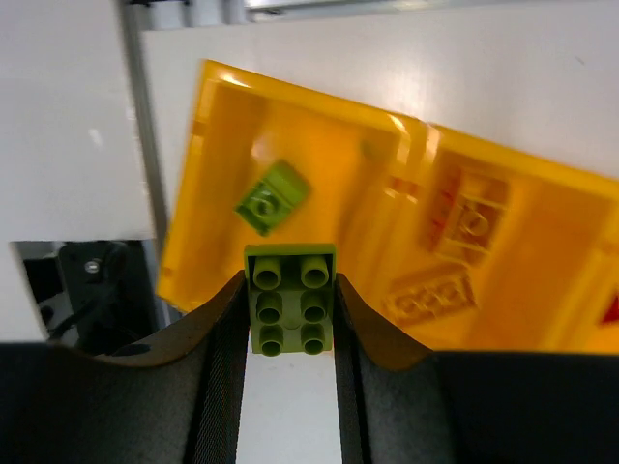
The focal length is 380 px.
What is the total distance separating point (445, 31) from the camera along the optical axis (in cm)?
24.8

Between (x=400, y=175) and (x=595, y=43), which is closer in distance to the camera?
(x=400, y=175)

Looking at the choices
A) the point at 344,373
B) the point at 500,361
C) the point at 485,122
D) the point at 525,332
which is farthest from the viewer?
the point at 485,122

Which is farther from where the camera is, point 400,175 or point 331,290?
point 400,175

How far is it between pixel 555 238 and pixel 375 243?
12.0cm

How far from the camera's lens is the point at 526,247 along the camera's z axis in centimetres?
26.3

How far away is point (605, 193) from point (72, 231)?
14.41 inches

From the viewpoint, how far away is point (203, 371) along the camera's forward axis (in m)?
0.078

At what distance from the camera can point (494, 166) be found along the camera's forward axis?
20.4 cm

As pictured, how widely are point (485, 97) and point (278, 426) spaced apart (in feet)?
1.063

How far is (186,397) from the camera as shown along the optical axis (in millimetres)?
68

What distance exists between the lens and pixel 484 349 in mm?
278

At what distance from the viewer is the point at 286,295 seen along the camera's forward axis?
0.140 m

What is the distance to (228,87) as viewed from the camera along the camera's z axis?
19.8 cm

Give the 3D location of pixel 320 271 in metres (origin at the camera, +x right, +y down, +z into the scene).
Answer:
(0.004, 0.013, 0.136)

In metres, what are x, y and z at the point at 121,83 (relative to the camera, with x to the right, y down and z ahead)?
(-0.135, -0.109, 0.271)

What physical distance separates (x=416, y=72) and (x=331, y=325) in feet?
0.637

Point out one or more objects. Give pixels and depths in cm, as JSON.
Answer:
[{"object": "orange-yellow plastic tray", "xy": [324, 140], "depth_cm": 27.3}, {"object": "lime green plastic brick", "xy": [291, 307], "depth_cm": 14.2}]
